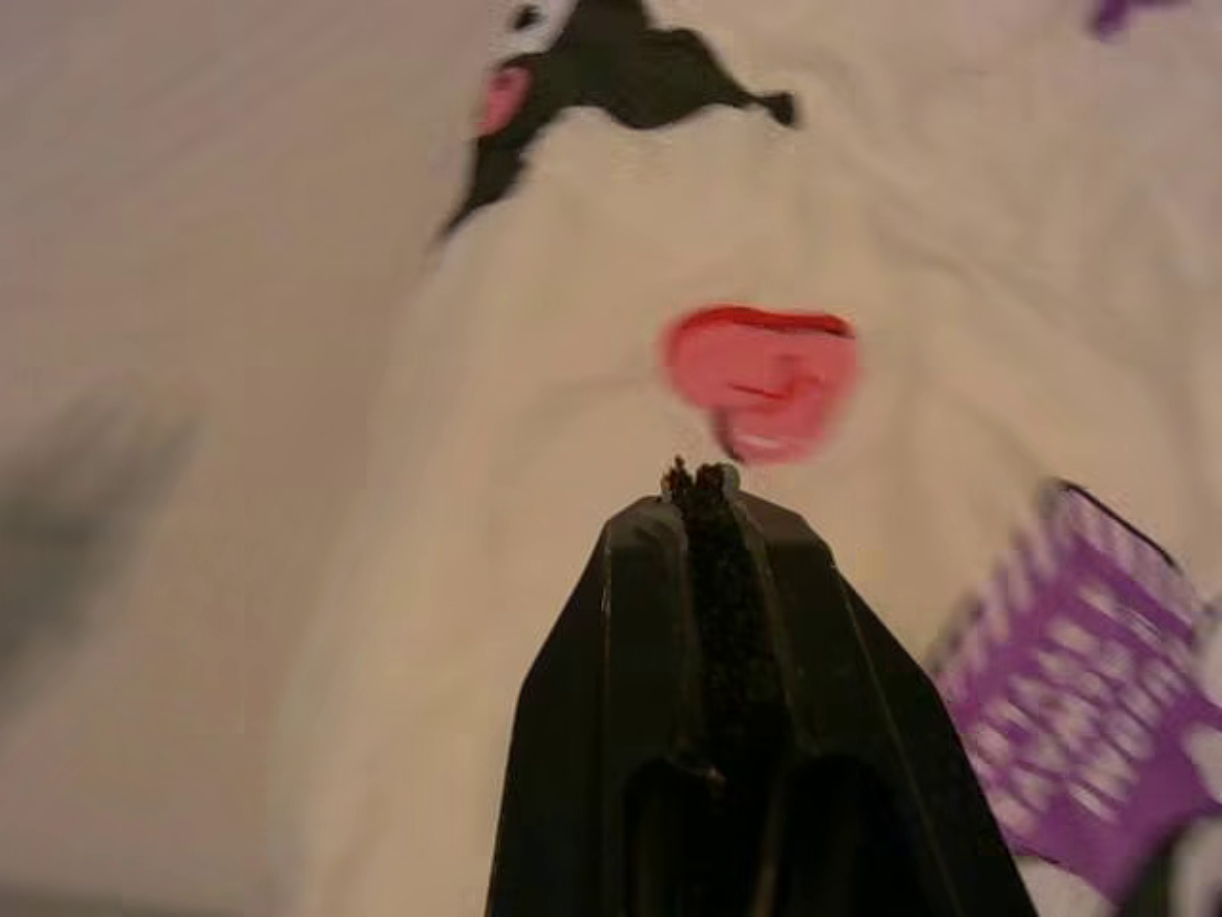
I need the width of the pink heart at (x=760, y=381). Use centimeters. 6.3
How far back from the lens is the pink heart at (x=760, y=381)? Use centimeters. 27.0
